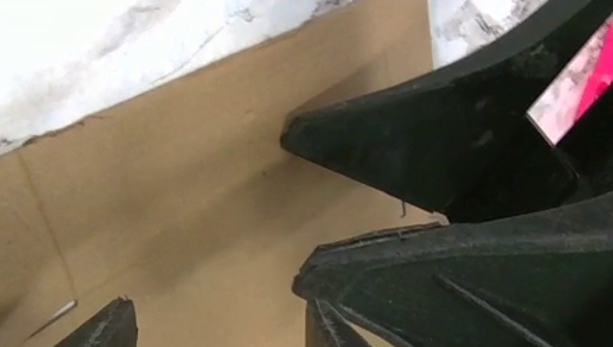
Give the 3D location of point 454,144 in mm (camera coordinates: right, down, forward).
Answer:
(55, -11, 237)

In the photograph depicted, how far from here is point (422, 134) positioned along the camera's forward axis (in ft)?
0.77

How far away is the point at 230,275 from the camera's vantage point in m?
0.22

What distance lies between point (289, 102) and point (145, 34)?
0.225ft

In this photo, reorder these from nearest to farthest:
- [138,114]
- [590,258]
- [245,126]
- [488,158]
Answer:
1. [590,258]
2. [138,114]
3. [245,126]
4. [488,158]

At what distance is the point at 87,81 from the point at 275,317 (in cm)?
12.2

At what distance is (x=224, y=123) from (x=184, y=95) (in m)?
0.02

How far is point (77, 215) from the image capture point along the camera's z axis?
16.6cm

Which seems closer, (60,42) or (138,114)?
(60,42)

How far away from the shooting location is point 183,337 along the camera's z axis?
0.20 metres

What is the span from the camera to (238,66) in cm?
21.1

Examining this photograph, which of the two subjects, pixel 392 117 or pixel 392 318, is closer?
pixel 392 318

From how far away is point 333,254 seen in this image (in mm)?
156

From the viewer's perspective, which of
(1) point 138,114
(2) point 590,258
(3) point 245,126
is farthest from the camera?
(3) point 245,126

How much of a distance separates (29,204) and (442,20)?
9.19 inches

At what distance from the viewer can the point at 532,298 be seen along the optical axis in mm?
162

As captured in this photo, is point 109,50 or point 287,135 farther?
point 287,135

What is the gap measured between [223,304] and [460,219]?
10.1 centimetres

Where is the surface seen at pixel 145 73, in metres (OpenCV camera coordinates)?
(-0.049, -0.030, 0.181)

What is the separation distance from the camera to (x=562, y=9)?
0.22 metres

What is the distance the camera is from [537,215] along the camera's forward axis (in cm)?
15.3

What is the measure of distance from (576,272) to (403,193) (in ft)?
0.31

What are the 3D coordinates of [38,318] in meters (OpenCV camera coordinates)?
(-0.075, 0.040, 0.159)
